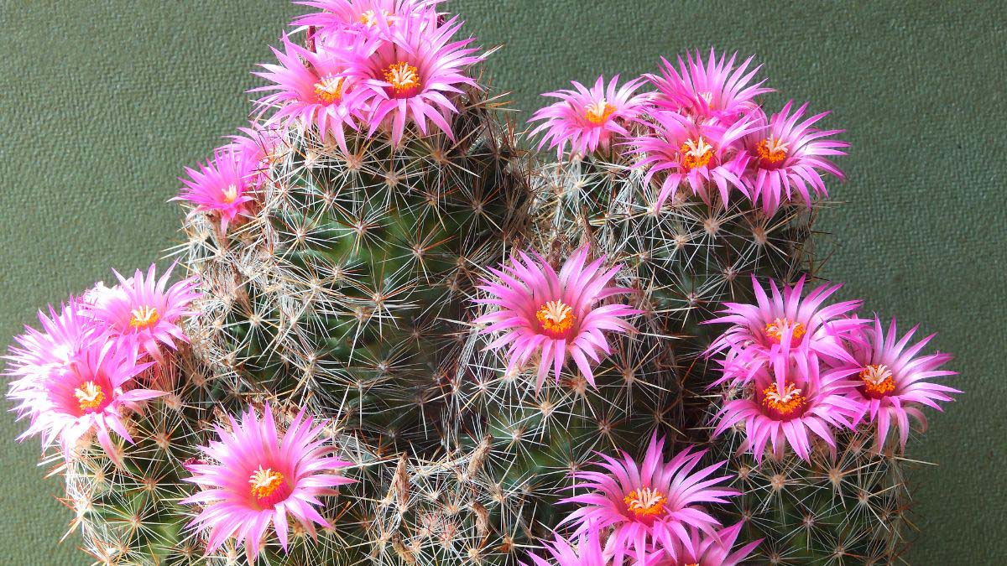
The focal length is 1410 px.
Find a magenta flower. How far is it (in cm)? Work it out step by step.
Location: (262, 480)
Opposite edges: (191, 522), (324, 442)
Apparent size = sqrt((324 - 191)**2 + (522 - 442)**2) = 155 px
True size ~ 3.1 cm
Distance = focal length * true size / apparent size = 1410 * 3.1 / 155 = 28.2 cm
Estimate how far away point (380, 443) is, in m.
0.323
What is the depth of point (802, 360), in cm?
28.2
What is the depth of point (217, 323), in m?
0.326
